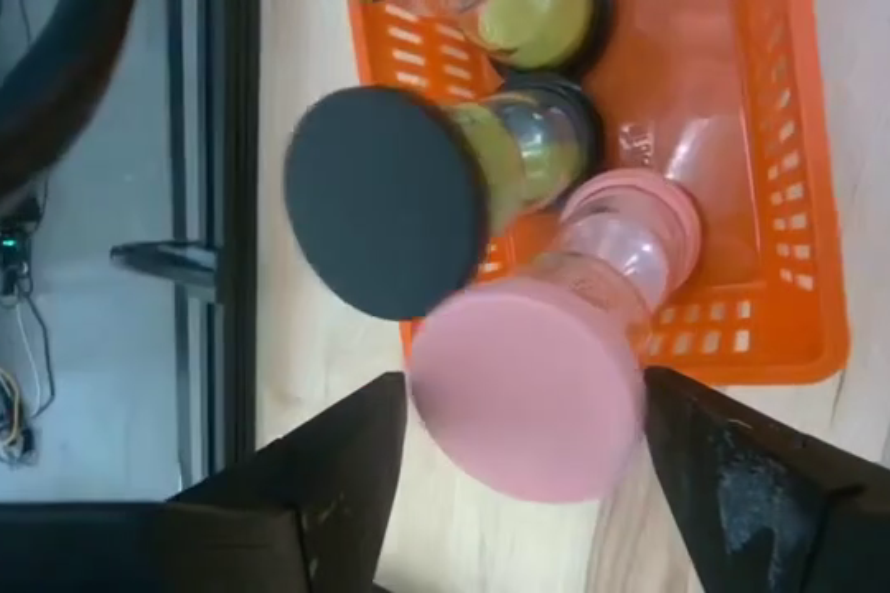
Do you need to move left to be aligned with the orange basket at <775, 247>? Answer yes or no.
no
If I'm the end effector, what's the offset to the pink-capped hourglass at <569, 313> from my fingertips (inches)? Leave out the unit. Positive means right and down and forward.
[+0.2, -0.9, -0.5]
up or down, end-effector frame, gripper line to the orange basket at <775, 247>, how far
Measure in inches. Leave out the unit. Positive means down.
-0.7
How far past the fingertips, in the pointing direction, is the orange basket at <775, 247> (inches)? Leave out the unit.
2.0
